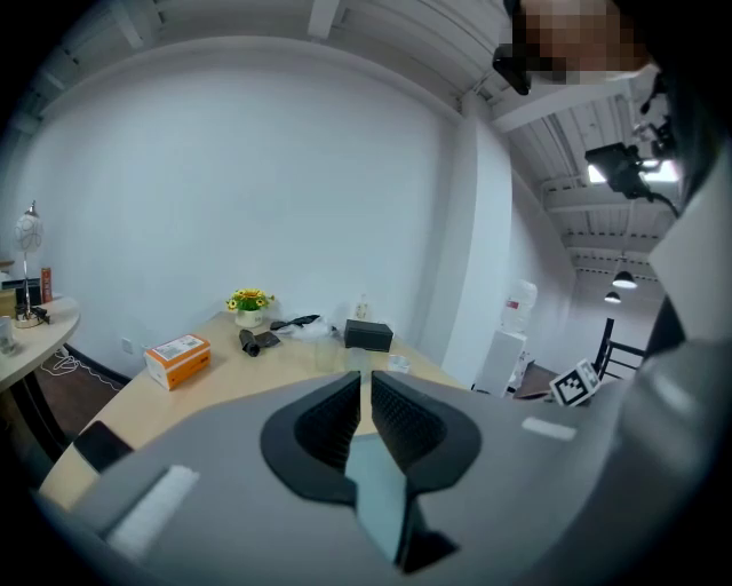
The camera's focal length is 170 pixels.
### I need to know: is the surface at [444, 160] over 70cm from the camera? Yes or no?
Yes.

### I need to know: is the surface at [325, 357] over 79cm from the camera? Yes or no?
No.

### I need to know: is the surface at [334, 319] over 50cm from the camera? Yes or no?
Yes.

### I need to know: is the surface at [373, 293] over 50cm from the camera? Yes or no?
Yes.

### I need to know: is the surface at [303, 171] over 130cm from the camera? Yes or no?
No.

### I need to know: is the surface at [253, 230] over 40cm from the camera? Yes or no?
Yes.

